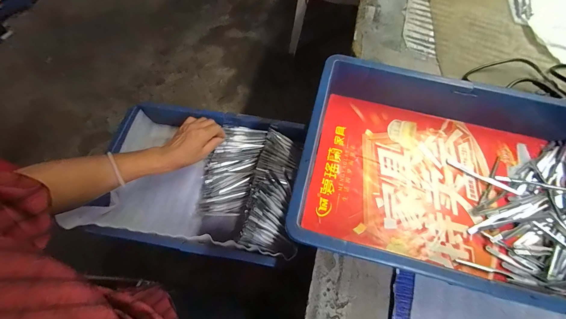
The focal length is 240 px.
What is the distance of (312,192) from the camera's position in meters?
0.356

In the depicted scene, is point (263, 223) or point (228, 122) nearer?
point (263, 223)

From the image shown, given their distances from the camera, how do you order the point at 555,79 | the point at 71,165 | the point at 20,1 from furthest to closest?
the point at 20,1, the point at 555,79, the point at 71,165

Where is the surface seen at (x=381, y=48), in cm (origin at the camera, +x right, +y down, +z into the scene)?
(20.5, -23.1, 50.2)

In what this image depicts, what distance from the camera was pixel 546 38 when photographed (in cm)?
51.4

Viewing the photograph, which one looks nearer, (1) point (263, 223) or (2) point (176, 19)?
(1) point (263, 223)

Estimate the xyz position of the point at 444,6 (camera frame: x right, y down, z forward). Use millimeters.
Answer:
(381, -359, 568)

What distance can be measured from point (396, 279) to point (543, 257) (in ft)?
0.662

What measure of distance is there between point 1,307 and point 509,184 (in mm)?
599

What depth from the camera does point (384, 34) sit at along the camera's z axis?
0.524m

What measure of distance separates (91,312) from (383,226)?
35.9cm

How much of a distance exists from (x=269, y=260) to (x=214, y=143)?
25.3 cm

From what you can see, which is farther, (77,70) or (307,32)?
(77,70)

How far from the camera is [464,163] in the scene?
0.381 metres

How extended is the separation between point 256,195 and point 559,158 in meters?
0.509

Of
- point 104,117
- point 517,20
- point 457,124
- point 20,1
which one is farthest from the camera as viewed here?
point 20,1

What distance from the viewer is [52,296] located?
226 mm

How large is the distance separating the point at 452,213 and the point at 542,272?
0.392 feet

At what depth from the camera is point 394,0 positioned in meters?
0.578

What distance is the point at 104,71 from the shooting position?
1.482m

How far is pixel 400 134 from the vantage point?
0.405 meters

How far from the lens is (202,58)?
144.3cm

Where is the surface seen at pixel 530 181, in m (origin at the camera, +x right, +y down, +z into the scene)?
(0.380, 0.034, 0.371)
